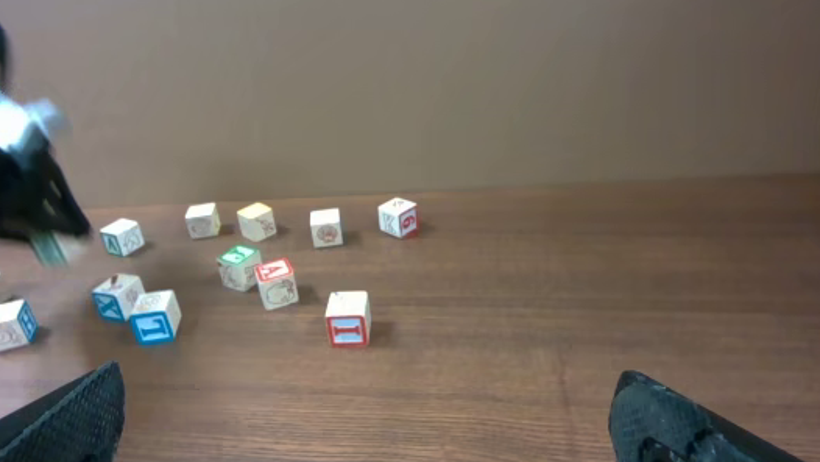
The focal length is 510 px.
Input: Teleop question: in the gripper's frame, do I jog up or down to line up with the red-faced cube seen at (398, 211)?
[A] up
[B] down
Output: B
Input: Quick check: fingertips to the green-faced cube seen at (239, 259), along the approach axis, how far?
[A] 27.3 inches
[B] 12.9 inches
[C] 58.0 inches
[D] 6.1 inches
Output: B
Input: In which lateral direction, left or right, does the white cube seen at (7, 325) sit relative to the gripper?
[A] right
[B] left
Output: B
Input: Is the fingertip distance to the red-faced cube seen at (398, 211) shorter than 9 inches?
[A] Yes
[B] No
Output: B
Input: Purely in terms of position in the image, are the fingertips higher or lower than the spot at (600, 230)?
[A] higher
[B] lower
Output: B
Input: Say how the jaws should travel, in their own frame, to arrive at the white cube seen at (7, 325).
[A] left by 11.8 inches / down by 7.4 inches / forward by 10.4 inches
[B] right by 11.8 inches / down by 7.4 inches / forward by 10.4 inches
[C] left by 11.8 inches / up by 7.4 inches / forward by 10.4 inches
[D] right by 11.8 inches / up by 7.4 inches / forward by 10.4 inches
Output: A
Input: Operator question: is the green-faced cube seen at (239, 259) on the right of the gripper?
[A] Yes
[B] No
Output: B
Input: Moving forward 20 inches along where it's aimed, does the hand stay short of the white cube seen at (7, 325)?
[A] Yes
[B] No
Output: B
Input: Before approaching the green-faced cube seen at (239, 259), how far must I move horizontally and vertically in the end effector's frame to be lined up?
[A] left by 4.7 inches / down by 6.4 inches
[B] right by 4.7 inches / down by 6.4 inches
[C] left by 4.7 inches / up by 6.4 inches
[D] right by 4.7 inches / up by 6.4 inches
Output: A
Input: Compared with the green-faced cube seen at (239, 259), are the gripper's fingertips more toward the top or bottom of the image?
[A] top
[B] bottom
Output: B
